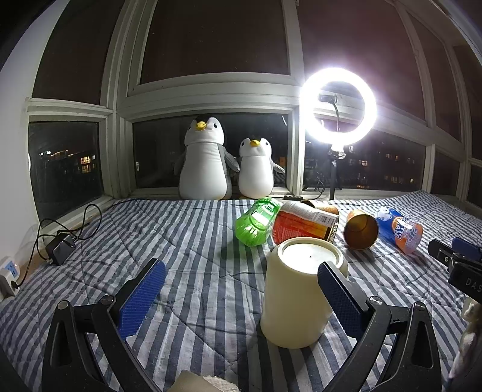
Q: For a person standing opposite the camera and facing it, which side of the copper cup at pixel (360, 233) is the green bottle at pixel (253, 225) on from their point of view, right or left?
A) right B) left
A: A)
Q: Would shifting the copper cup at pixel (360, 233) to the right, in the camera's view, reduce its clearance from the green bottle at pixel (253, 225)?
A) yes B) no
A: B)
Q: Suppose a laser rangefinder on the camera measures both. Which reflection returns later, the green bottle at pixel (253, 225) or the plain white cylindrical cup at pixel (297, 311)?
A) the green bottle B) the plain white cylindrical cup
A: A)
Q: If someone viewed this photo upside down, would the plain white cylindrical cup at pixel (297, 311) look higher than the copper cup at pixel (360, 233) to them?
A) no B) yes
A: B)
